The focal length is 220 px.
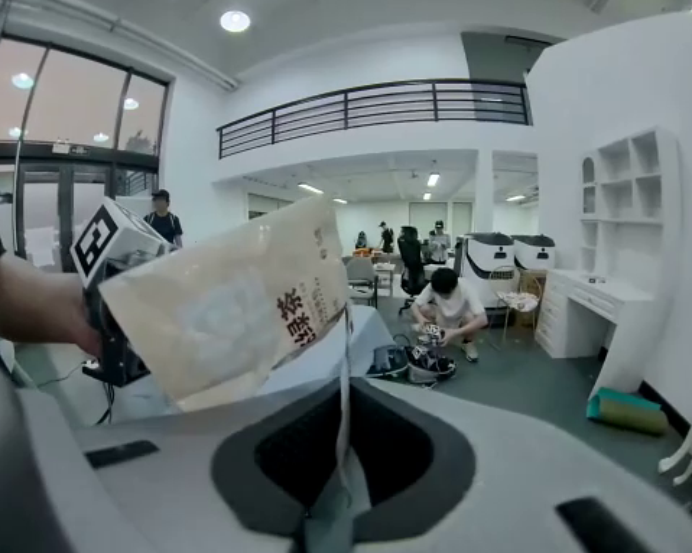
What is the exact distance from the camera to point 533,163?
106.44 inches

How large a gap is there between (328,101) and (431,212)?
415.4 centimetres

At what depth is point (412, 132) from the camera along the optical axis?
2909 mm

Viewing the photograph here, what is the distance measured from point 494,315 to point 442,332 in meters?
1.132

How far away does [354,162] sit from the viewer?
3.711m

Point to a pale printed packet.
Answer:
(228, 302)

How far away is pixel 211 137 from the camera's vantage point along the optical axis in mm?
3889

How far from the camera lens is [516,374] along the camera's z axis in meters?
1.383

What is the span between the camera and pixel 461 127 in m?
2.638

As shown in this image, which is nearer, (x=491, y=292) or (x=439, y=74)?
(x=491, y=292)

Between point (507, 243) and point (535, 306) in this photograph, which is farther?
point (507, 243)

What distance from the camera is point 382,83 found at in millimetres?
2889

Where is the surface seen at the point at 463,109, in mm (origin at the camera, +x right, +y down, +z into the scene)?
(1845, -2650, 2665)

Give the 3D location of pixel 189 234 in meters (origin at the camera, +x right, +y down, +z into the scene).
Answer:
(-3.173, -0.832, 3.863)

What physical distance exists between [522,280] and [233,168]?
5.363m

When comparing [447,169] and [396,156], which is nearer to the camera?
[396,156]

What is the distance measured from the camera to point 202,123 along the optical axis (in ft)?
11.784

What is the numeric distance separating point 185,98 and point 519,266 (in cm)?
637.2
